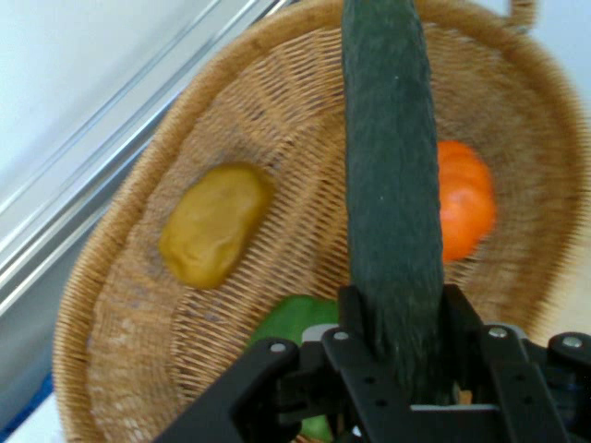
1. Depth estimate for the cucumber located at [393, 184], please. Round it.
Around 17 cm
2. Nearer to camera: the orange-red tomato located at [464, 199], or the basket located at [121, 296]?
The orange-red tomato
3. how far away is the green pepper located at [295, 321] from the camera in this shot
Round it.
Around 34 cm
4. Report the depth value at the yellow-brown potato located at [213, 225]. Round it.
Around 36 cm
5. Report the depth difference of the spot at [195, 298] with respect to the spot at [368, 133]. Round it.
Around 22 cm
6. Find the depth of the spot at [465, 123]. Round it.
Around 39 cm
7. How far back from the lens is the spot at [98, 336]? Round it.
Around 36 cm
8. What's the distance to the spot at [79, 281] from the camera position? Round it.
Around 35 cm
